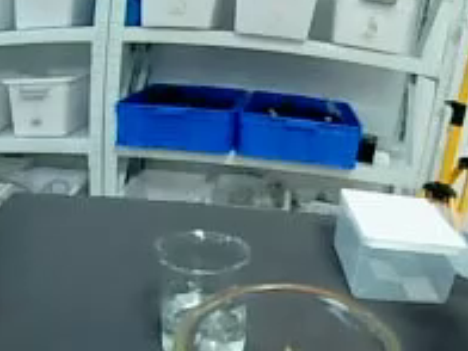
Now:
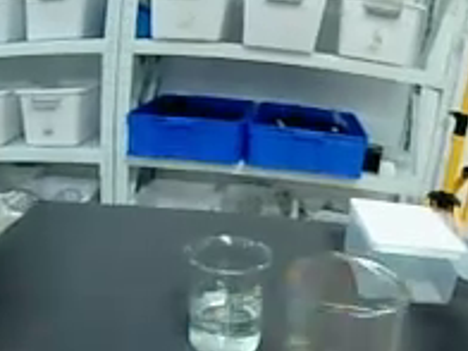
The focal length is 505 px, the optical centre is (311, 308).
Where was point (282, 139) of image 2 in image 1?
[274, 129]
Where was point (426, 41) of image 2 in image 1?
[422, 30]
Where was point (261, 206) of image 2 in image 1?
[253, 197]
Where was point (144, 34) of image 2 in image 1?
[134, 22]
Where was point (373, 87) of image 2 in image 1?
[368, 75]
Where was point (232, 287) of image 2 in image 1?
[206, 288]
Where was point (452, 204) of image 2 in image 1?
[448, 195]
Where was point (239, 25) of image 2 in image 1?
[231, 12]
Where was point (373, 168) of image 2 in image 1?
[367, 158]
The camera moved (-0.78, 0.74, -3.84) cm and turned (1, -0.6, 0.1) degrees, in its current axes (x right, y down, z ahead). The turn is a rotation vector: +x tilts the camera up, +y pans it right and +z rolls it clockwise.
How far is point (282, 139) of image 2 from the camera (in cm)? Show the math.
In image 1: (274, 129)
Lens distortion: too large to triangulate
Estimated depth ≈ 164.2 cm
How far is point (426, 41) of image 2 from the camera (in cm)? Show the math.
In image 1: (422, 30)
Lens distortion: too large to triangulate
Estimated depth ≈ 192.6 cm
